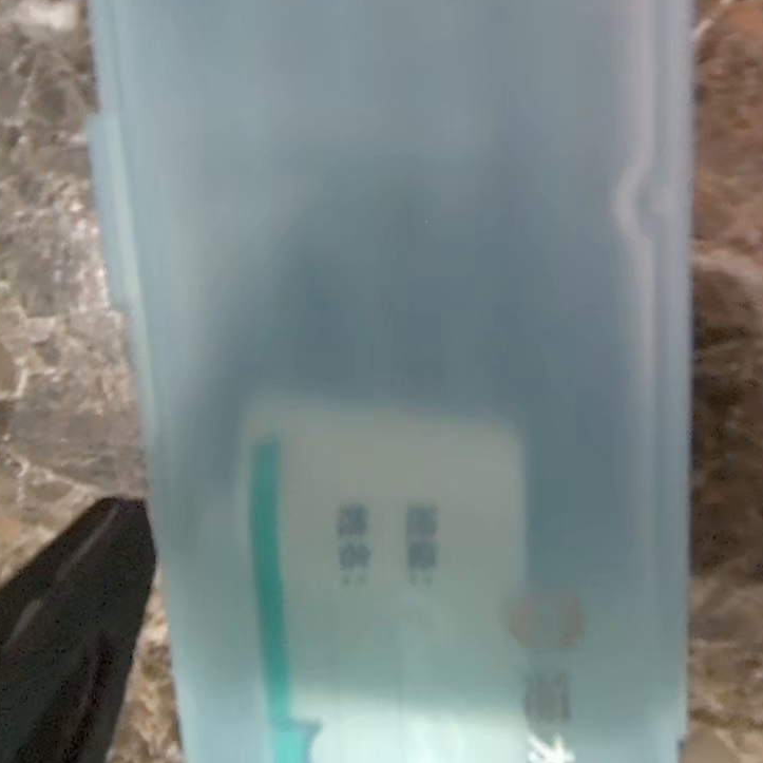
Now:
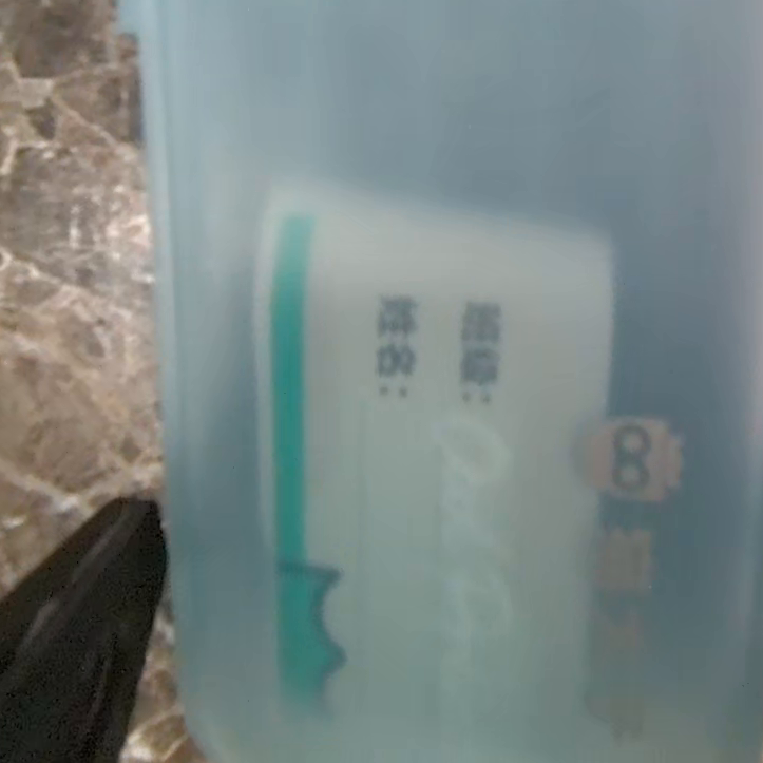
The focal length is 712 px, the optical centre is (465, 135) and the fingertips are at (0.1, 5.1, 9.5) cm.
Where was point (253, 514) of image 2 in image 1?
[247, 679]
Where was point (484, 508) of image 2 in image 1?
[435, 664]
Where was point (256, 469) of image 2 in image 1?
[247, 643]
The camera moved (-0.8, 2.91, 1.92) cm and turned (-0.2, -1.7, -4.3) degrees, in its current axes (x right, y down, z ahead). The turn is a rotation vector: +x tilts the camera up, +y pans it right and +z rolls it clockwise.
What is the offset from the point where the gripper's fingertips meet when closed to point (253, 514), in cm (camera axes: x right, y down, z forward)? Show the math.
Match in image 1: (247, 679)
Lens distortion: small, but non-square pixels can throw off triangulation
Depth ≈ 9.1 cm
Right of the camera ≈ -2.7 cm
Down from the camera ≈ 4.5 cm
From the fingertips = (right, down, depth) − fingertips = (-2.7, 4.5, 9.1) − (0.1, 5.1, 9.5) = (-2.8, -0.6, -0.4) cm
Would the fingertips close on that exact spot? maybe
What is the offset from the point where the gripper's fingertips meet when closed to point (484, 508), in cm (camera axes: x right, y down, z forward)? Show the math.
Match in image 1: (435, 664)
Lens distortion: small, but non-square pixels can throw off triangulation
Depth ≈ 8.8 cm
Right of the camera ≈ 0.2 cm
Down from the camera ≈ 4.3 cm
From the fingertips = (right, down, depth) − fingertips = (0.2, 4.3, 8.8) − (0.1, 5.1, 9.5) = (0.1, -0.8, -0.7) cm
Would the fingertips close on that exact spot? yes
